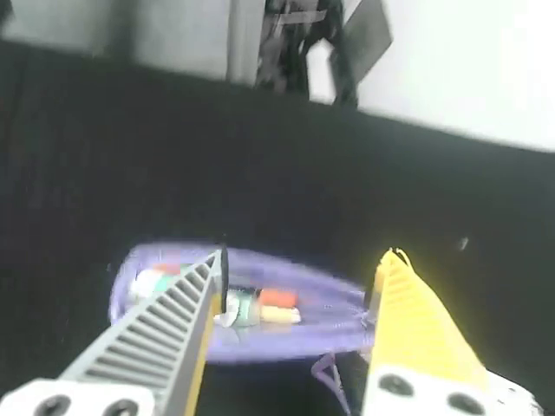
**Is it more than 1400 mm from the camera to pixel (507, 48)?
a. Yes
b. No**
b.

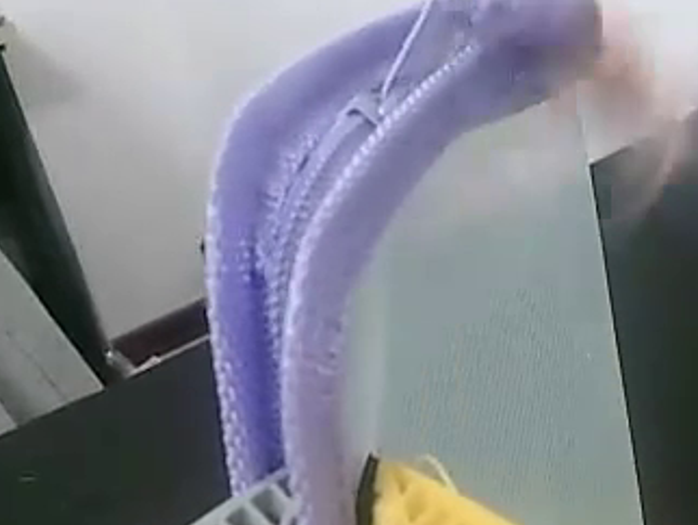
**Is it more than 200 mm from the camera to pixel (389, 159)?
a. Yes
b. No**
b.

